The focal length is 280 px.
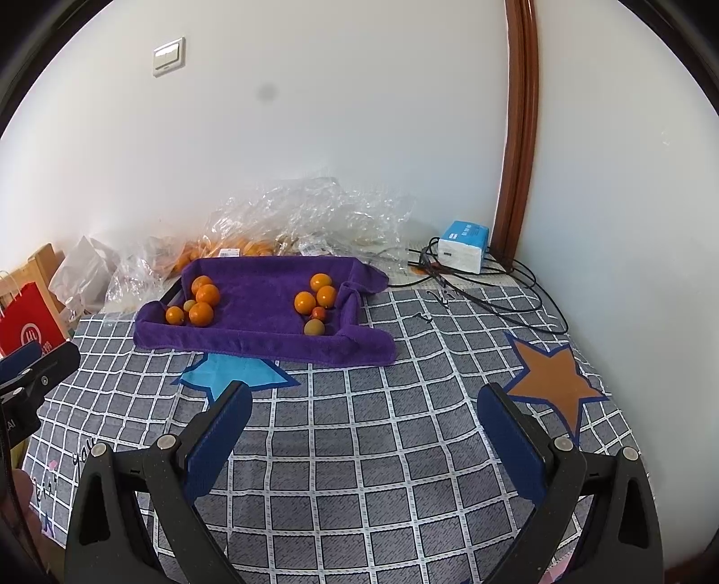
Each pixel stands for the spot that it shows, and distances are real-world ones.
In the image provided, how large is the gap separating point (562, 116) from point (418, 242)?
45.8cm

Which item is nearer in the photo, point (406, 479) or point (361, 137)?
point (406, 479)

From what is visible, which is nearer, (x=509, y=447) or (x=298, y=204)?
(x=509, y=447)

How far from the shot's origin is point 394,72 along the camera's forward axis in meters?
0.425

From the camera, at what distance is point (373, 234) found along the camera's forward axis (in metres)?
0.552

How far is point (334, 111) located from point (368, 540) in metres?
0.674

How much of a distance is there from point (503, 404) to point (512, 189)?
0.634m

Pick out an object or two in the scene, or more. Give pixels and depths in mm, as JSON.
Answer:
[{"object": "orange star", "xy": [549, 382], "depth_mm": 292}]

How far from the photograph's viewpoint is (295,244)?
1.659ft

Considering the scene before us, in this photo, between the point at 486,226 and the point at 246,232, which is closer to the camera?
the point at 246,232

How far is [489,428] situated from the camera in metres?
0.096

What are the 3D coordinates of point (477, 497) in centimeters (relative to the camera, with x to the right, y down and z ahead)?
(10.3, 17.4, 19.2)

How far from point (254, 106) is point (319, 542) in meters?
0.704

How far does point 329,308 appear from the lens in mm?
411

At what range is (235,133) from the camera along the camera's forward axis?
0.466 metres

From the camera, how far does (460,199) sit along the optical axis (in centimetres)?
60.2

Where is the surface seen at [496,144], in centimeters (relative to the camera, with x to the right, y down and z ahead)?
(31.4, -38.4, 52.4)

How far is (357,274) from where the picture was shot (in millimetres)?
441
